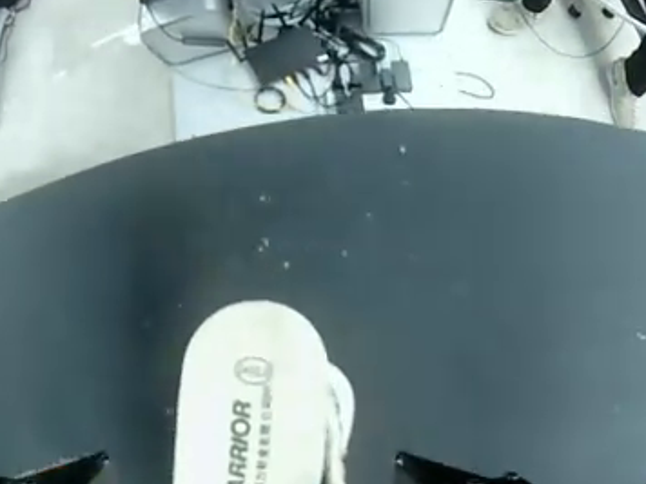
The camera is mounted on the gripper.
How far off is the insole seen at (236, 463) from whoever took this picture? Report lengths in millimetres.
143
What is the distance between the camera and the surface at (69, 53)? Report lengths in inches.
45.3
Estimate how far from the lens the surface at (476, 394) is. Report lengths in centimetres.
29.6
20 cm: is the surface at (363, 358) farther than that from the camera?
Yes
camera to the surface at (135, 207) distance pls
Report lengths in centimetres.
32.8
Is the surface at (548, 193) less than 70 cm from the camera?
Yes
